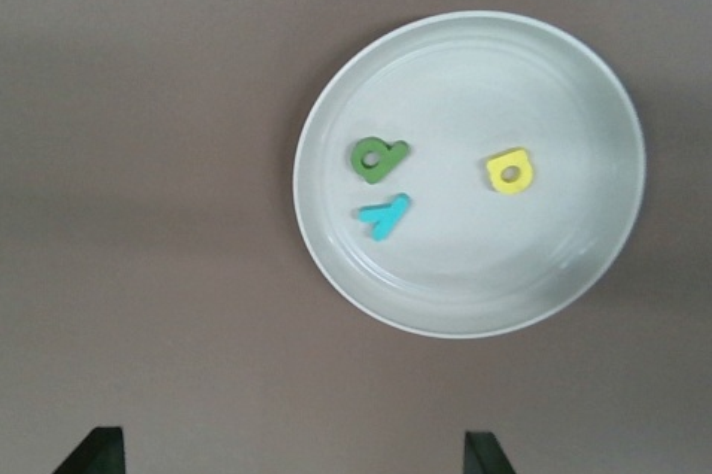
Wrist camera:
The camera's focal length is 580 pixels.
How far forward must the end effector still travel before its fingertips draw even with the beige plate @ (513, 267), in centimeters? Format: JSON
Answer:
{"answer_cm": 20.7}
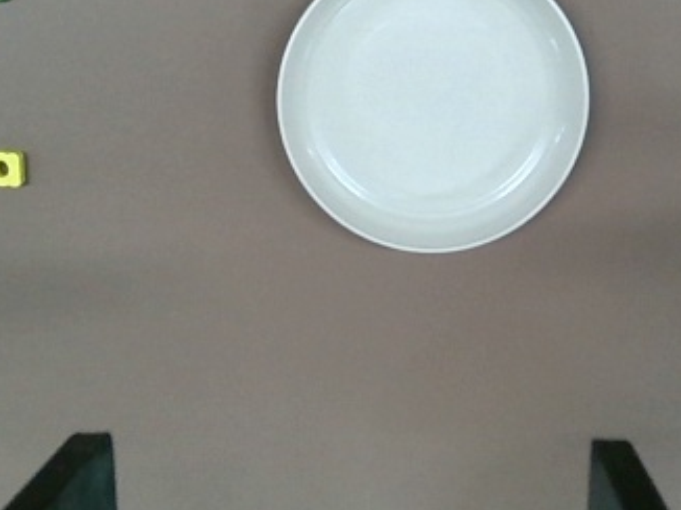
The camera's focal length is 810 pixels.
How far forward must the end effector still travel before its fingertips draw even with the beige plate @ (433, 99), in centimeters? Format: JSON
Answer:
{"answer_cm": 38.1}
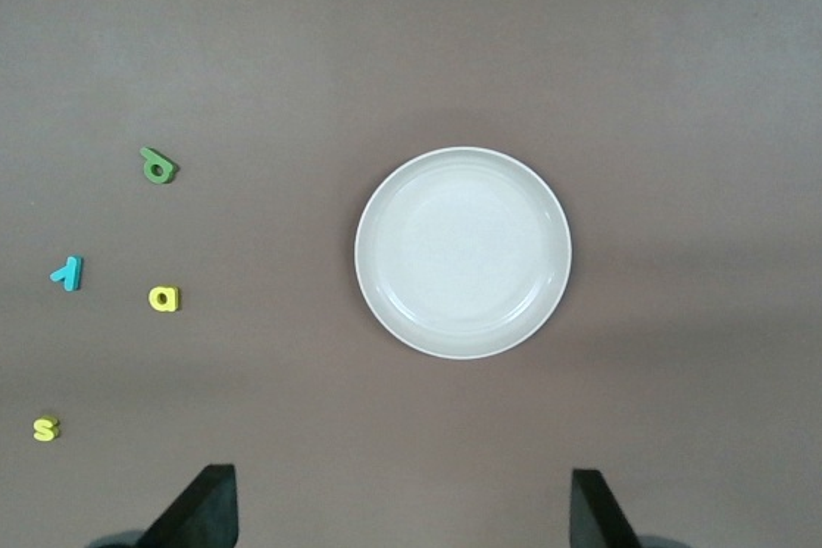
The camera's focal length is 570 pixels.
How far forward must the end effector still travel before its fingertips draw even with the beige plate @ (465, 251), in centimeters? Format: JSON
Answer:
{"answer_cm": 38.6}
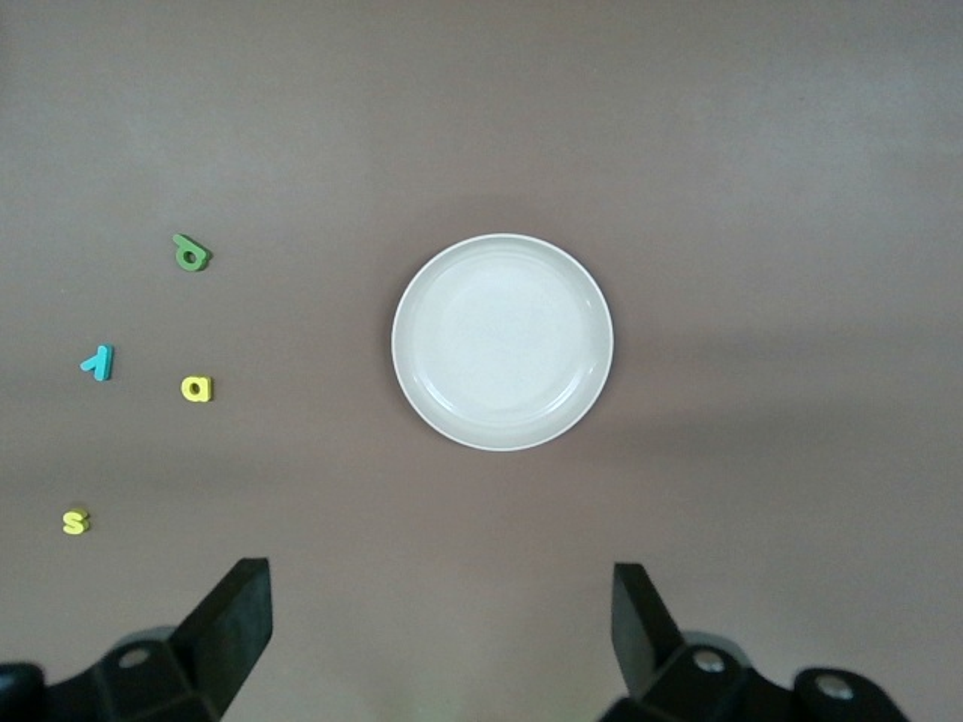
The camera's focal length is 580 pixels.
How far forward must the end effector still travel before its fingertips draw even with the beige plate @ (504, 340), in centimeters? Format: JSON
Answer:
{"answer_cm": 38.6}
